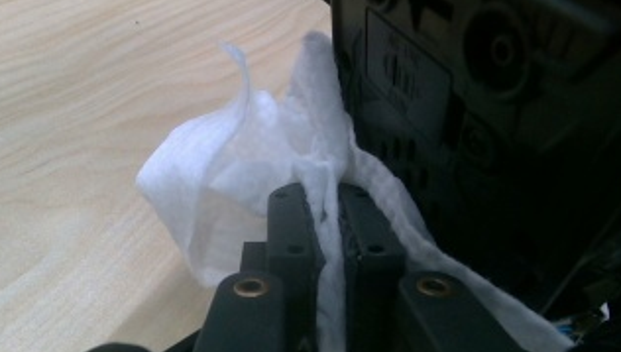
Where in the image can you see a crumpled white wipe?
[225, 164]

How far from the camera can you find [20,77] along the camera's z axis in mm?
174

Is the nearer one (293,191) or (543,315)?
(543,315)

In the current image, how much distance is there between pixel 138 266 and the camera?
5.89 inches

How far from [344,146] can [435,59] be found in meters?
0.04

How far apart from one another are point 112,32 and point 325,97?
156 mm

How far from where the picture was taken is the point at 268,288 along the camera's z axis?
2.71 inches

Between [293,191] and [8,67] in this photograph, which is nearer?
[293,191]

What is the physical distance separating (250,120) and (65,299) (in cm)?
8.4

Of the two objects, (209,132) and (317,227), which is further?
(209,132)

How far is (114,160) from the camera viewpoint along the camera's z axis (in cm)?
17.2

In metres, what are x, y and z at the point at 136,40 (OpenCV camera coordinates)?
(-0.094, -0.073, 0.226)

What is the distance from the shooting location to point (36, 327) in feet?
0.40

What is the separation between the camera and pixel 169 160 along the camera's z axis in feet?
0.38

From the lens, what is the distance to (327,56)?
0.12 metres

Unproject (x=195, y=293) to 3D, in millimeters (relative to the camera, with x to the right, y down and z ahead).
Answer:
(-43, 44, 154)

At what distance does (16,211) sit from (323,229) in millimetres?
114

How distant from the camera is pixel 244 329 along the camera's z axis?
59 millimetres
